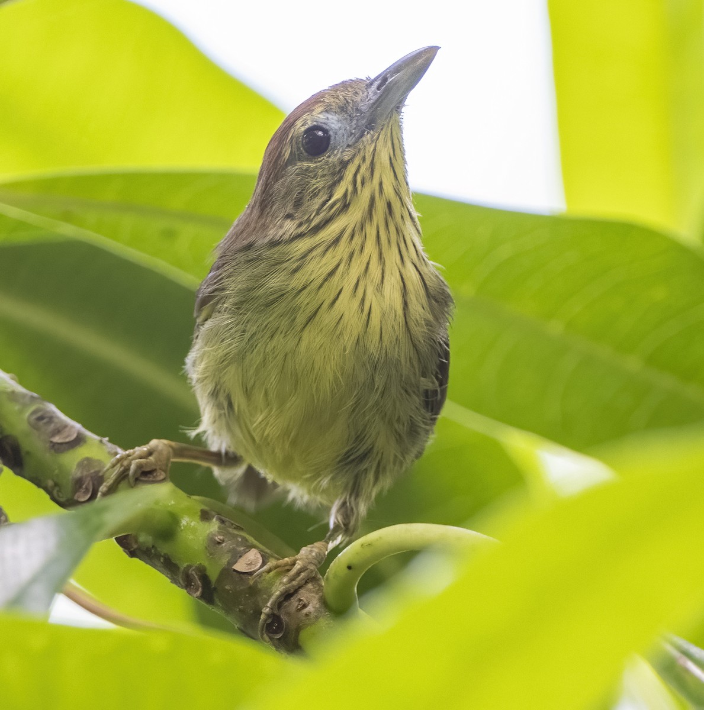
Operator: Edge to edge, how wide is the bird at pixel <320, 323> (cm)?
Robot: I'd say 5.1cm.
